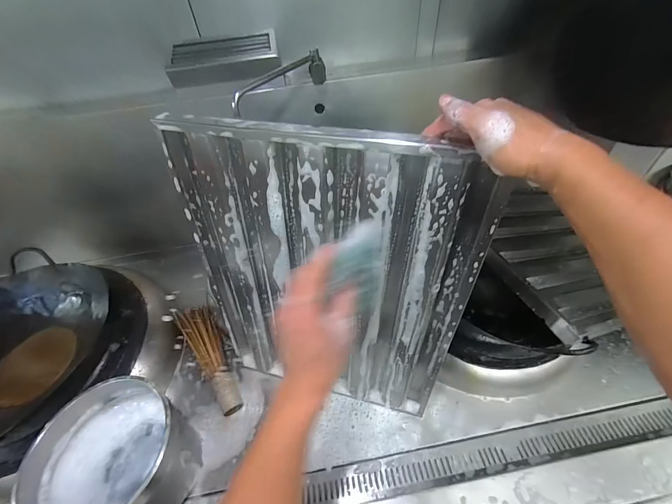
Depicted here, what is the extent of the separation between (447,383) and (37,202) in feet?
4.396

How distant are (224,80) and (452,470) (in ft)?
3.176

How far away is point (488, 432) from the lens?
66.3cm

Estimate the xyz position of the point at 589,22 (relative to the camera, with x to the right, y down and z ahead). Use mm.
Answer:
(636, -576, 770)

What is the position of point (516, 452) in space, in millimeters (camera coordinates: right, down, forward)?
(376, 417, 639)

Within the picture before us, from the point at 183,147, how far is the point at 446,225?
0.390m

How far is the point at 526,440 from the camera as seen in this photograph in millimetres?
655

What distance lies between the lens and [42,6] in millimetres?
772

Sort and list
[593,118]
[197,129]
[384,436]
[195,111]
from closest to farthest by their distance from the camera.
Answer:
[197,129]
[384,436]
[195,111]
[593,118]

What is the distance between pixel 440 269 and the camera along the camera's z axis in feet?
1.444

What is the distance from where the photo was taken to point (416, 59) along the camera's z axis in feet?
2.739

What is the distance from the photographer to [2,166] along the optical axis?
34.13 inches

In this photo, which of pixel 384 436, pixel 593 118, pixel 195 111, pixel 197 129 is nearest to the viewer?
pixel 197 129

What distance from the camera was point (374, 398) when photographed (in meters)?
0.720

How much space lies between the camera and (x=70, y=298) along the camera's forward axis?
30.16 inches

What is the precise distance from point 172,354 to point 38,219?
715 mm

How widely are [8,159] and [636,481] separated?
164.0 centimetres

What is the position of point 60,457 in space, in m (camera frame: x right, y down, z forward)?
(-0.484, 0.362, 0.541)

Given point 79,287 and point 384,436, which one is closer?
point 384,436

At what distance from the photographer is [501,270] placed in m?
0.642

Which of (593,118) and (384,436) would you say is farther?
(593,118)

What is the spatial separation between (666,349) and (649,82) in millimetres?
840

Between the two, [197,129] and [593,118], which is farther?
[593,118]
